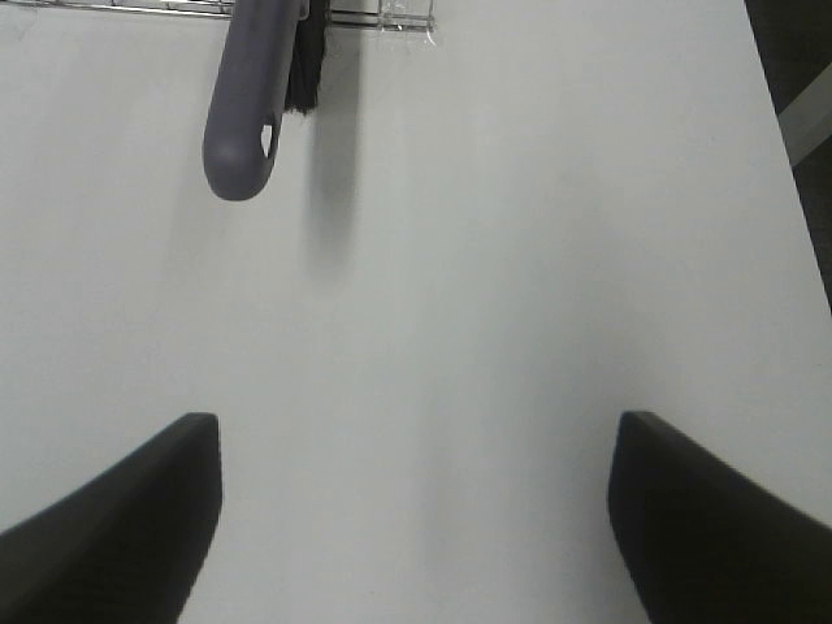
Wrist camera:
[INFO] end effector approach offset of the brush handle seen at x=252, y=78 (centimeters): 19.5
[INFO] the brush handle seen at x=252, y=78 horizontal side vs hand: left
